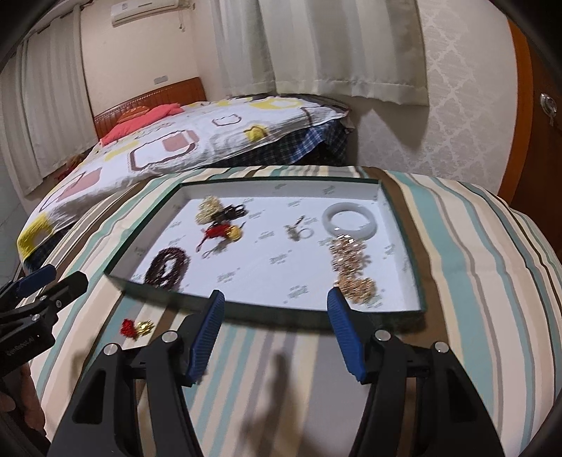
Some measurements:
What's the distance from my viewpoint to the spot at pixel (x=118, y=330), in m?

about 0.175 m

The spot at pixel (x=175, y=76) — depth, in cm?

about 182.2 cm

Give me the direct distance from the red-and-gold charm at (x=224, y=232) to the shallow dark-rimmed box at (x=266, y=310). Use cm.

about 13.2 cm

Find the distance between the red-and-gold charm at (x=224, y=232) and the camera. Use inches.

about 10.1 in

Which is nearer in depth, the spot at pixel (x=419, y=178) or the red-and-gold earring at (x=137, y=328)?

the red-and-gold earring at (x=137, y=328)

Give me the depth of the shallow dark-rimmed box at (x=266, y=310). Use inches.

about 6.1 in

